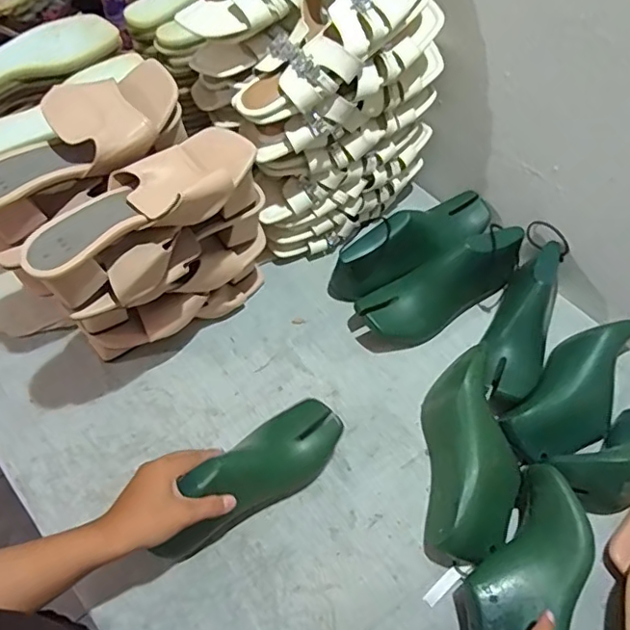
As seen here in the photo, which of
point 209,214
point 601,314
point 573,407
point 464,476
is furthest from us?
point 601,314

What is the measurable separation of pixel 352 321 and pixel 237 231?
0.194 m

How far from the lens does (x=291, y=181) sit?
684mm

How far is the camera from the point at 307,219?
2.331 ft

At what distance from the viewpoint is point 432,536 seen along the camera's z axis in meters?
0.557

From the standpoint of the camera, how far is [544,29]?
0.575 meters

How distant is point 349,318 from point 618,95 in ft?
1.209

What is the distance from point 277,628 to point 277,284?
406 mm

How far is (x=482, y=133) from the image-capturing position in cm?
77.2

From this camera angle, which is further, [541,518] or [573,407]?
[573,407]

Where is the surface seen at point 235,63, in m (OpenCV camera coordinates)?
(-0.094, -0.293, 0.634)

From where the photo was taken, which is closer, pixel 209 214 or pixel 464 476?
pixel 209 214

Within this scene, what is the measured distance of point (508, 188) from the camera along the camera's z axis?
28.54 inches

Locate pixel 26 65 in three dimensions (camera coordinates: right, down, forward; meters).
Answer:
(-0.340, -0.293, 0.623)

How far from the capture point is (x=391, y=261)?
27.63 inches

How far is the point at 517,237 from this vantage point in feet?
2.329

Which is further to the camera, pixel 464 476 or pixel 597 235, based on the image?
pixel 597 235

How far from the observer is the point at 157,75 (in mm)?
545

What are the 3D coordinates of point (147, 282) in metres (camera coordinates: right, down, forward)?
(-0.161, -0.031, 0.513)

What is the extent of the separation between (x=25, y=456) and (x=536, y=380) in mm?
595

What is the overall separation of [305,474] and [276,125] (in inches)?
15.02

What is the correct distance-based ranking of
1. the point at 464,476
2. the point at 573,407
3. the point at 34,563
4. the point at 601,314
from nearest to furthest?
the point at 34,563, the point at 464,476, the point at 573,407, the point at 601,314

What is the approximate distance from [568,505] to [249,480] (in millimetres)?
310
